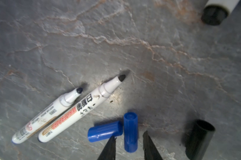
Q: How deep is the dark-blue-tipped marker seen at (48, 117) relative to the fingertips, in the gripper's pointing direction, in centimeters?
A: 1.5 centimeters
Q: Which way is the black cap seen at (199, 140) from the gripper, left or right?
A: Right
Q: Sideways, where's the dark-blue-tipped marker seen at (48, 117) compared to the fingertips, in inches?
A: 3.2 inches left
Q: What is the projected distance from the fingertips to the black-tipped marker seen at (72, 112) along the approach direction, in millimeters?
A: 12 millimeters
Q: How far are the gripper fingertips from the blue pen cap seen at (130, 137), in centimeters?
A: 0.7 centimeters
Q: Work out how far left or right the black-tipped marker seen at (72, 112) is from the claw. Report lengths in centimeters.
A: 5.3 centimeters left
